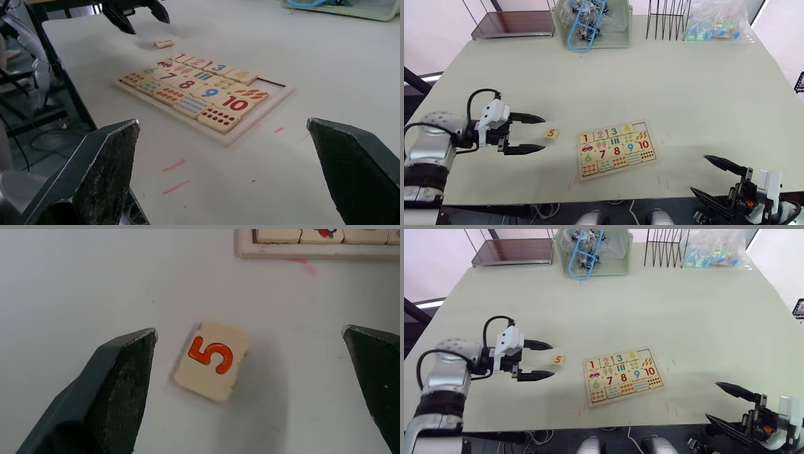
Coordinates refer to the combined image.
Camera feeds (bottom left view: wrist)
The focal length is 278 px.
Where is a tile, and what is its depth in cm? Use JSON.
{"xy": [212, 361], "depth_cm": 12.9}
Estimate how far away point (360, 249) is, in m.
0.167
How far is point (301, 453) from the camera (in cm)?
11.4
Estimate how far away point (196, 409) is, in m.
0.123
